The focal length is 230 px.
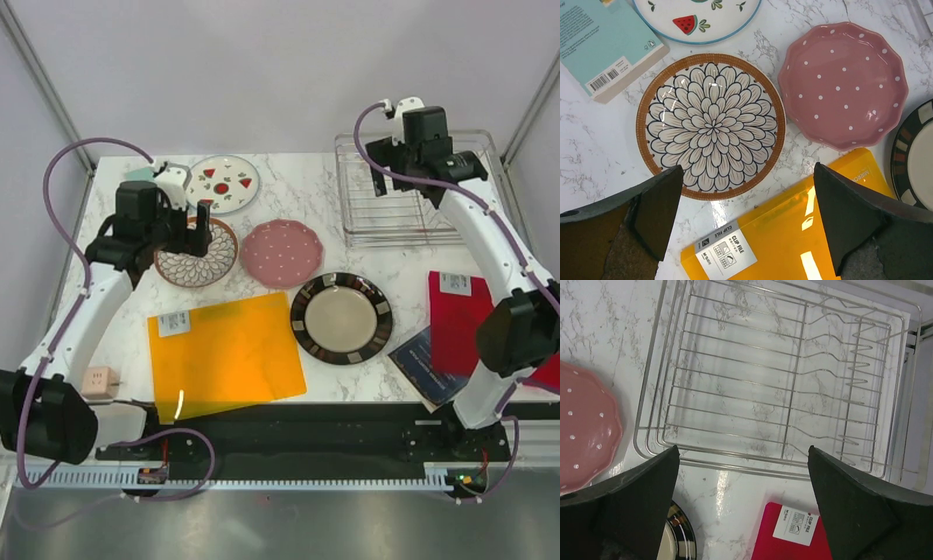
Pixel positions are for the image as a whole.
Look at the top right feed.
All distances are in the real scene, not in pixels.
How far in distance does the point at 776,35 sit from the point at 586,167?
356 mm

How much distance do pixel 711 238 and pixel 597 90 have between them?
0.875ft

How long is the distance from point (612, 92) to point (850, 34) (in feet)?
1.23

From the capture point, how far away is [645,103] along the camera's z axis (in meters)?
0.32

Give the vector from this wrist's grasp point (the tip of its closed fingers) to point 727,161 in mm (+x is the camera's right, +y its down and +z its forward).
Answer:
(-31, 12, 188)

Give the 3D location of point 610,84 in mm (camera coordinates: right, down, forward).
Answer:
(-200, -80, 325)

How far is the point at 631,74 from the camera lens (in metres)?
0.34

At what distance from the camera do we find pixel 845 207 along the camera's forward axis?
0.324ft

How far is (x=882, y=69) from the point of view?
1.173 ft

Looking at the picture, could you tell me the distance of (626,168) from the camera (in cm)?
34.0

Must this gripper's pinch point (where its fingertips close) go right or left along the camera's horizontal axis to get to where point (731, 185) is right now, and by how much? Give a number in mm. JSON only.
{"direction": "left", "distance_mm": 24}

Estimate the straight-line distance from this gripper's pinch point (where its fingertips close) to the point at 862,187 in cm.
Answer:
7.1

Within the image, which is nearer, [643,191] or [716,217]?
[643,191]

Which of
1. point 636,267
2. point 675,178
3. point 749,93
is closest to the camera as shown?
point 636,267

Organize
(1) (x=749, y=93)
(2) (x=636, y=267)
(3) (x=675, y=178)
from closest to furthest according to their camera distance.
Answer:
(2) (x=636, y=267) → (3) (x=675, y=178) → (1) (x=749, y=93)

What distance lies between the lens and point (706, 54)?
0.32 metres

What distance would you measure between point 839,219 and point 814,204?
0.25m

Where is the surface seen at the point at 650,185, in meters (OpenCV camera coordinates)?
(-0.046, 0.020, 0.104)

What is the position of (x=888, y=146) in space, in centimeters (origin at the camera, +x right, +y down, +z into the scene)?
(21.9, 0.9, 35.8)

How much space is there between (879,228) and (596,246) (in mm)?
87

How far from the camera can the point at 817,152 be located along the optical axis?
13.93 inches

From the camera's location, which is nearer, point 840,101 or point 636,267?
point 636,267

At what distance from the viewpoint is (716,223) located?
339mm

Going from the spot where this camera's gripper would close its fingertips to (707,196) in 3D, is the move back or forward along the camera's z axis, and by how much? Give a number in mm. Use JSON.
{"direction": "forward", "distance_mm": 158}

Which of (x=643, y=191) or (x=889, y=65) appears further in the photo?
(x=889, y=65)

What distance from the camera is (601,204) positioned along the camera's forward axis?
0.273 feet
